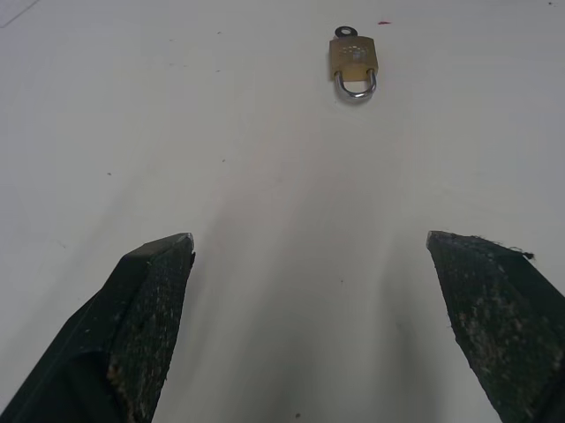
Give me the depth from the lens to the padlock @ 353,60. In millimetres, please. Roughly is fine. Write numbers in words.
one hundred seventy-nine millimetres
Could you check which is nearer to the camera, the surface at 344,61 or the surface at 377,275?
the surface at 377,275
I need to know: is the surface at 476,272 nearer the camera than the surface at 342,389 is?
yes
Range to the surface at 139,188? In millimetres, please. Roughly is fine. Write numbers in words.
one hundred fifty-nine millimetres
